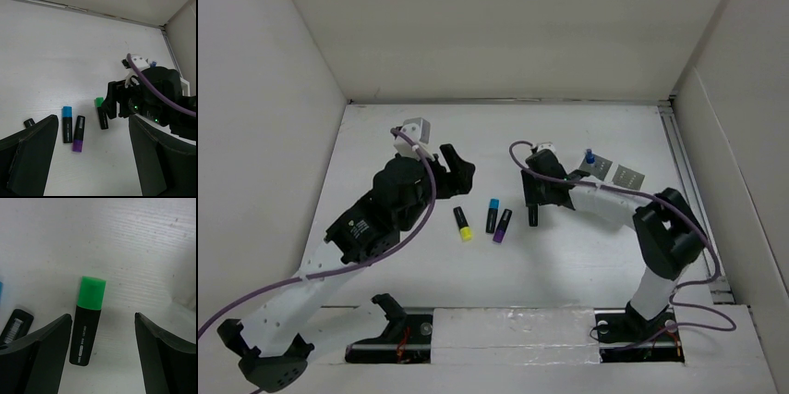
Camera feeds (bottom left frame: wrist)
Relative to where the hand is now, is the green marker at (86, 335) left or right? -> left
